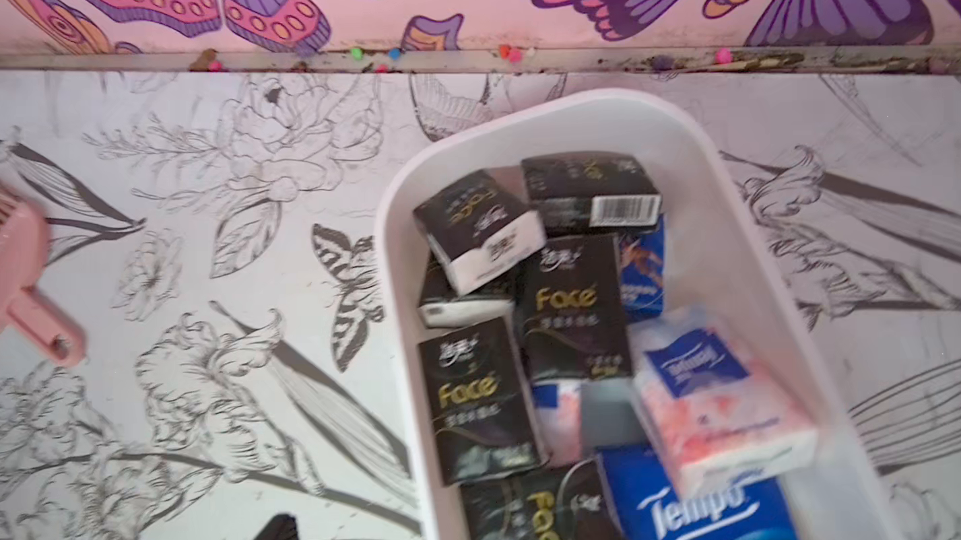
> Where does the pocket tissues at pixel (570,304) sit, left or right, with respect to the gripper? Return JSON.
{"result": "right"}
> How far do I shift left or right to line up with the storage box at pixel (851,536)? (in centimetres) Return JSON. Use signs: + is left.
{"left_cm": -15.0}
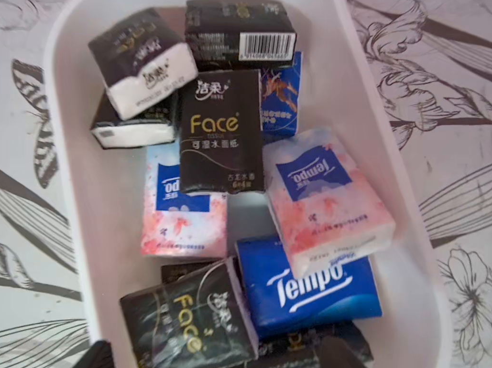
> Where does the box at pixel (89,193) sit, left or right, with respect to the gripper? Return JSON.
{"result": "left"}
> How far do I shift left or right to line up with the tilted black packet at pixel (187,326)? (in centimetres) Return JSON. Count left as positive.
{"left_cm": 1.6}
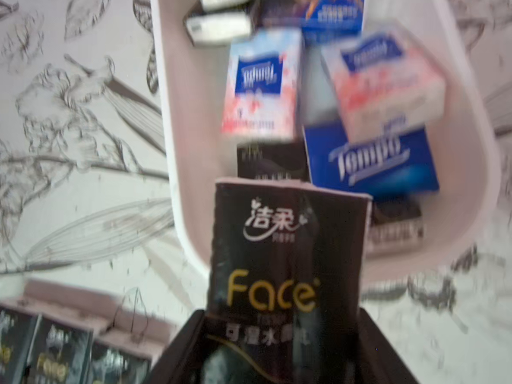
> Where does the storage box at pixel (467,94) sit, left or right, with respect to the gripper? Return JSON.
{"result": "right"}
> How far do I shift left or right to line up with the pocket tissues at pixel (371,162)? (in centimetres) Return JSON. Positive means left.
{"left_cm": -5.5}
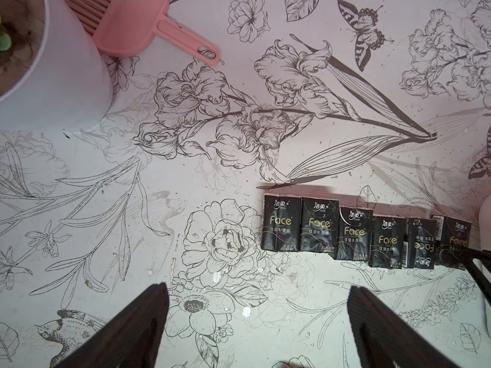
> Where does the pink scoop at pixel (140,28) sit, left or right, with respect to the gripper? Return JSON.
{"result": "left"}
